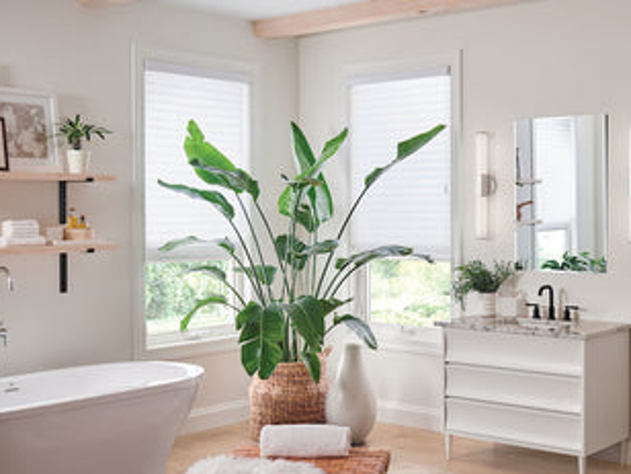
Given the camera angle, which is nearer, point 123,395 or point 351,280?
point 123,395

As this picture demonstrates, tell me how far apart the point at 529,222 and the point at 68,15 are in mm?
2779

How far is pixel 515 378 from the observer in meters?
4.58

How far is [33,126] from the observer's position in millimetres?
4838

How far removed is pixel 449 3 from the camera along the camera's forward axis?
4942 mm

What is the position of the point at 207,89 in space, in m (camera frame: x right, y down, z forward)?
(-0.67, -0.93, 5.74)

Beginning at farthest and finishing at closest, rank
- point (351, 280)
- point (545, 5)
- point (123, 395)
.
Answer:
point (351, 280), point (545, 5), point (123, 395)

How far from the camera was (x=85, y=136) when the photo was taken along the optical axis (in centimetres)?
495

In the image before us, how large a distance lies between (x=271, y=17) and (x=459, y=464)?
9.88 ft

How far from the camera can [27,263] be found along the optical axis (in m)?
4.91

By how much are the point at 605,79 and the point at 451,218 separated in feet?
4.14

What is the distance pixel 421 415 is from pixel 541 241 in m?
1.41

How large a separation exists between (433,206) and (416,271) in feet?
1.49

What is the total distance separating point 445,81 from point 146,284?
7.07ft

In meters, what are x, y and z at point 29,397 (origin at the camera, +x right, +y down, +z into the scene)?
(-1.38, 0.77, 4.60)

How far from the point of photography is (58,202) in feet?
16.4

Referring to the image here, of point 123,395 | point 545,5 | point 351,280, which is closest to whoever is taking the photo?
point 123,395

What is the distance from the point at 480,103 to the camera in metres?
5.25

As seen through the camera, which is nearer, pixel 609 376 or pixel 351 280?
pixel 609 376

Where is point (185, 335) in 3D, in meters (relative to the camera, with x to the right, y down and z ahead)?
(-0.78, 0.60, 5.66)

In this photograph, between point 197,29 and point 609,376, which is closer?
point 609,376

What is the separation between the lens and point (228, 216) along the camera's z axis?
16.6 feet

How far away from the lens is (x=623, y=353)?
460cm
